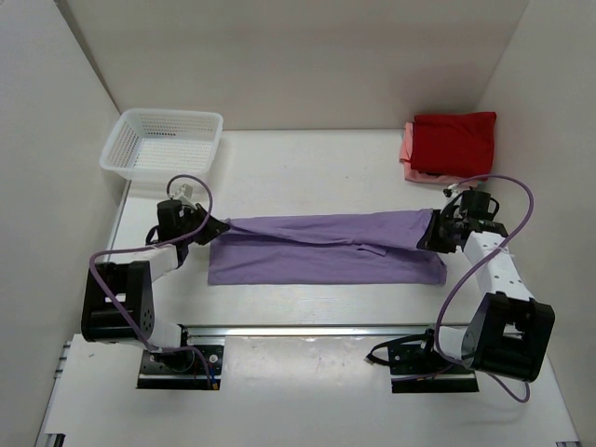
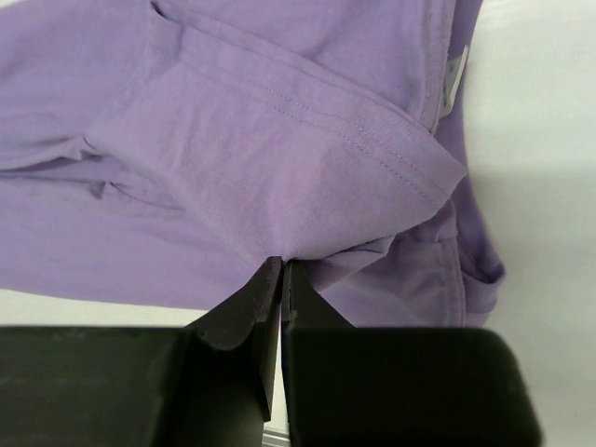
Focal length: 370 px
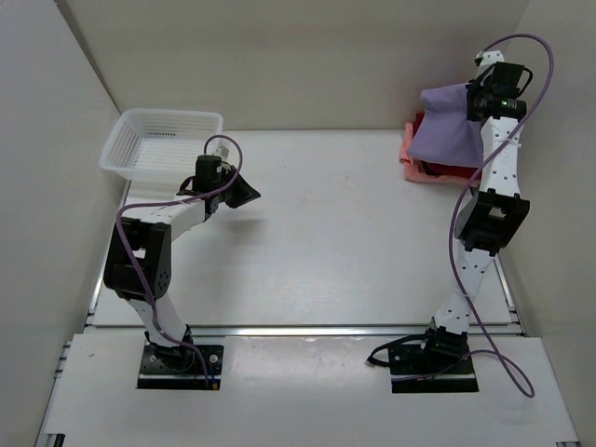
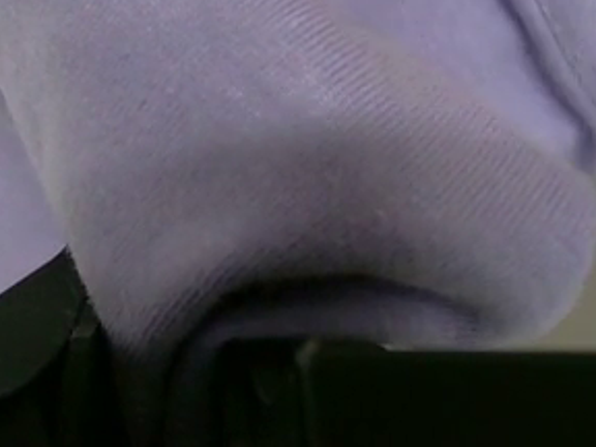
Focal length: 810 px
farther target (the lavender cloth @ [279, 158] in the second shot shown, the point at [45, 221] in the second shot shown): the point at [45, 221] in the second shot shown
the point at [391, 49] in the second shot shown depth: 0.167 m
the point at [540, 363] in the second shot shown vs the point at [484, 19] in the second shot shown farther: the point at [540, 363] in the second shot shown
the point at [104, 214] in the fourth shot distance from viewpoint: 0.086 m
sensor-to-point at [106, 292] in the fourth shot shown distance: 0.086 m
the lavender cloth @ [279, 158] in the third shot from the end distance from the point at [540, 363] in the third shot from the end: 0.188 m
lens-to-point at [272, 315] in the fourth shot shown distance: 0.090 m
